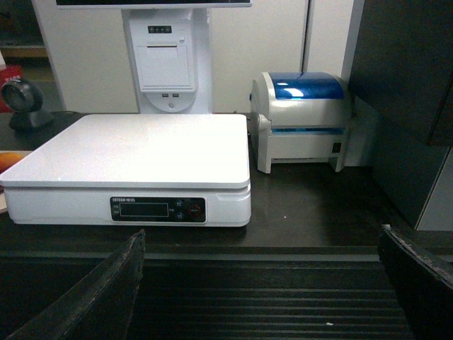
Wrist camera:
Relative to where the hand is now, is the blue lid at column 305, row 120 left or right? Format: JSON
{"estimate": "right"}

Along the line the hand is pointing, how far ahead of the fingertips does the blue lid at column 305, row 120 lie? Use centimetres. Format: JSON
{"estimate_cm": 42.0}

